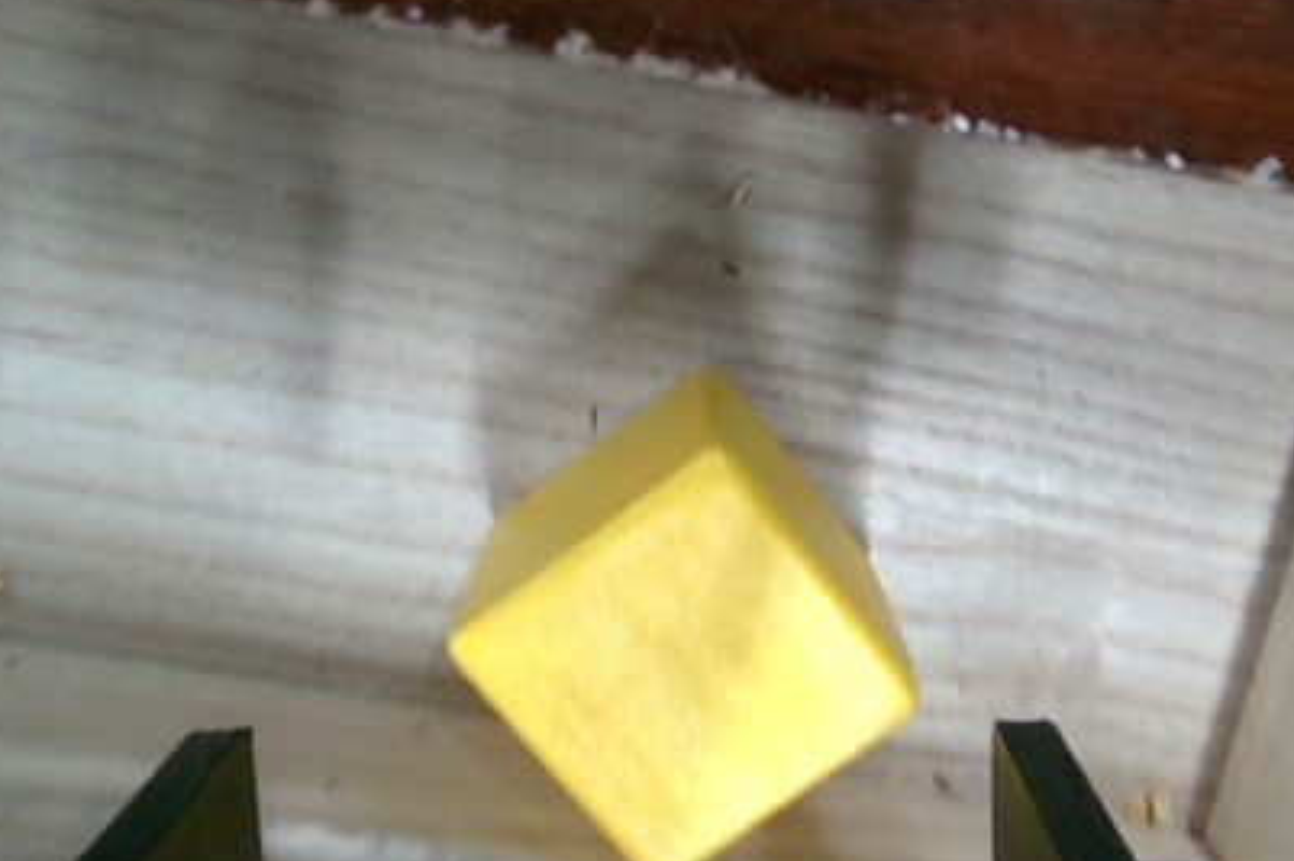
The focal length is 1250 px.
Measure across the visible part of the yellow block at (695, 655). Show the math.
True size ≈ 6.3 cm
Endpoints: (557, 470), (803, 798)
Size in pixels = sqrt((803 - 557)^2 + (798 - 470)^2) = 410 px
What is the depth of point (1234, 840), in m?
0.217
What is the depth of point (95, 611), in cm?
21.6
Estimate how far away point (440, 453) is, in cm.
21.2
